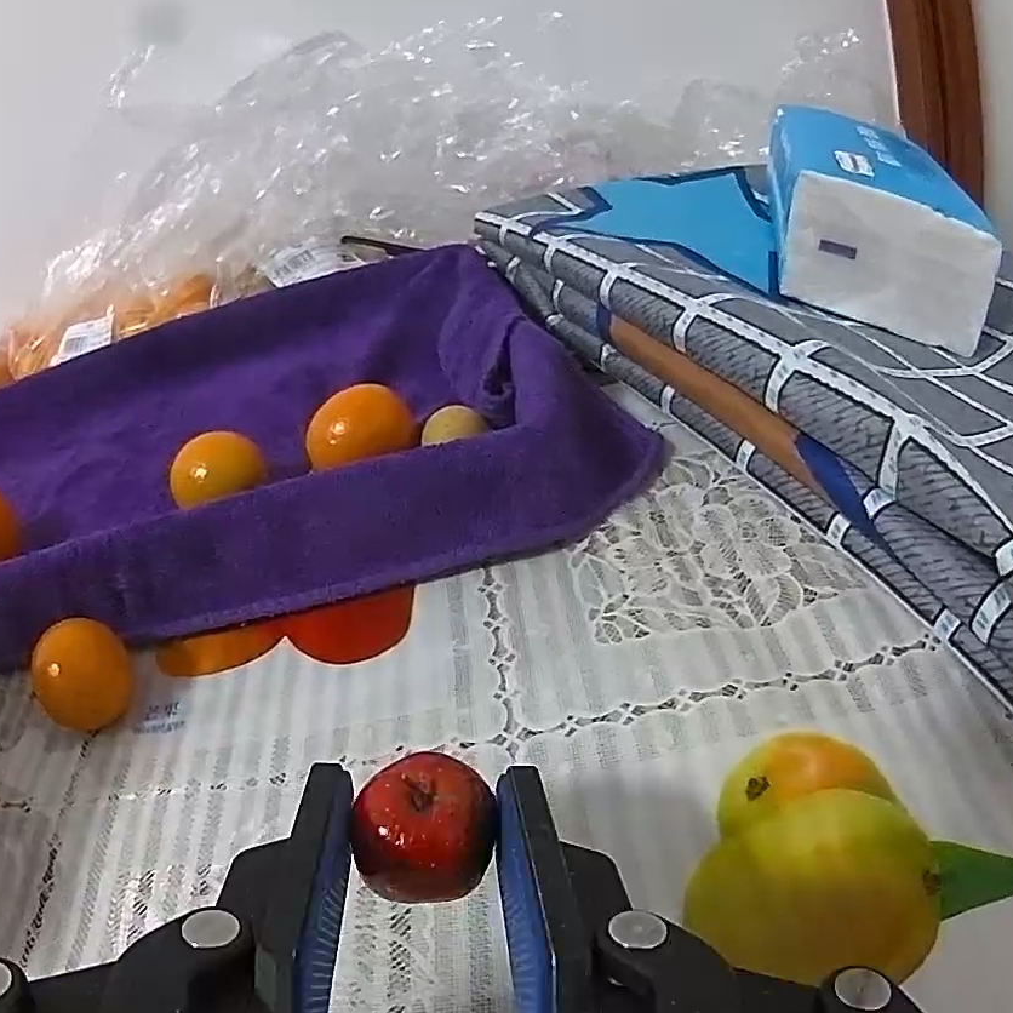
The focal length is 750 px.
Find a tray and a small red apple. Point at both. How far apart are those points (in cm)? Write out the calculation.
Tray: pixel (287, 536), depth ≈ 20.8 cm
Small red apple: pixel (422, 828), depth ≈ 10.3 cm
Difference across the image ≈ 6.3 cm
Depth difference = 20.8 − 10.3 = 10.5 cm
Straight-line distance = √(difference across the image² + depth difference²) = √(6.3² + 10.5²) = 12.2 cm
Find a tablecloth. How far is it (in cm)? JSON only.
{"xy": [652, 622], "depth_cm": 18.5}
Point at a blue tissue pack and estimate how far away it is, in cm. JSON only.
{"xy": [871, 221], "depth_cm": 21.1}
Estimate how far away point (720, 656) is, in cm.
17.1
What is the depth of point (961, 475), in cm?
13.6
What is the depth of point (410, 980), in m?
0.129
